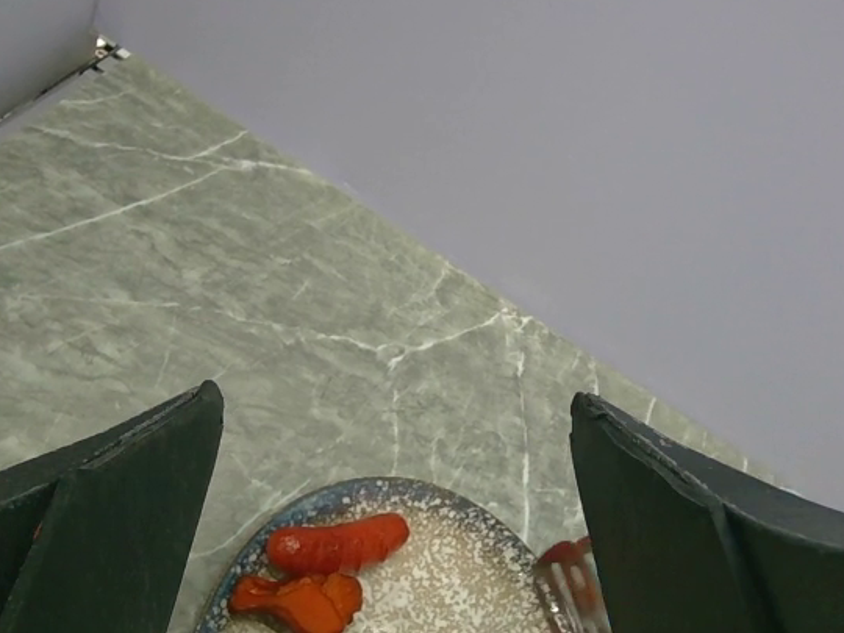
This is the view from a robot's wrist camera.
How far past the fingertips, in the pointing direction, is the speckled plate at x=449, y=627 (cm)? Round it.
2

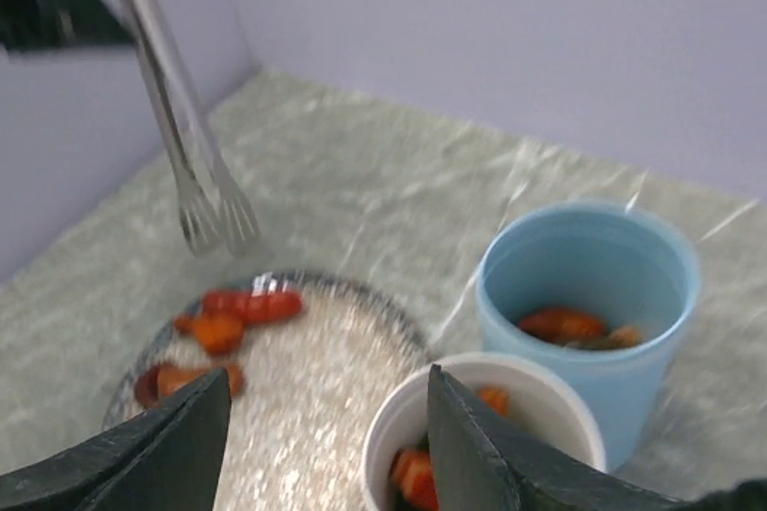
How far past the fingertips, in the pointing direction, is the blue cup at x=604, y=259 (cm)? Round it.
17

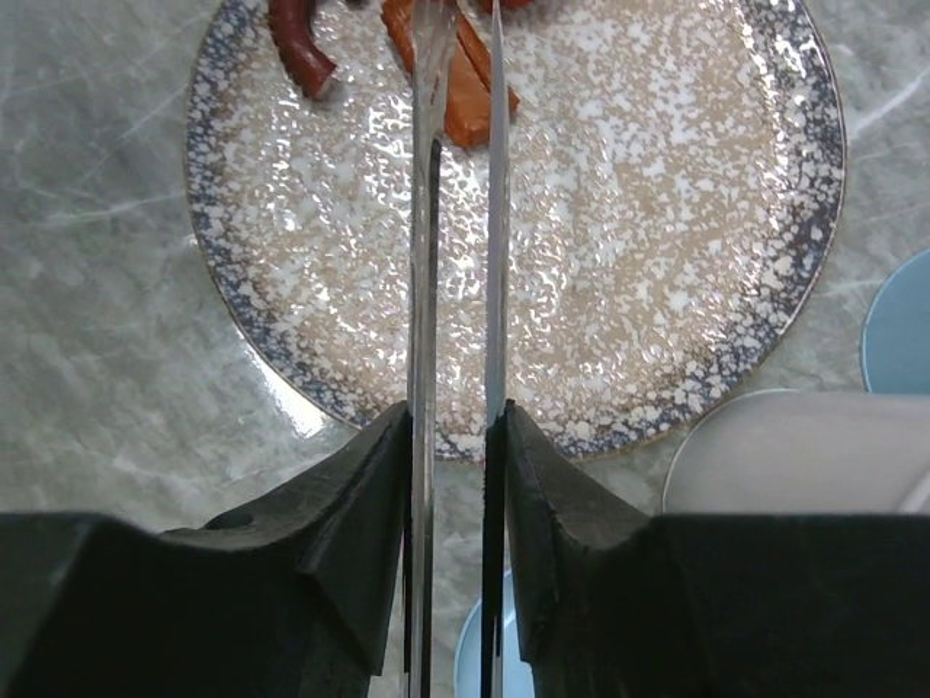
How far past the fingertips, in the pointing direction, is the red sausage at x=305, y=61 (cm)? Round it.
16

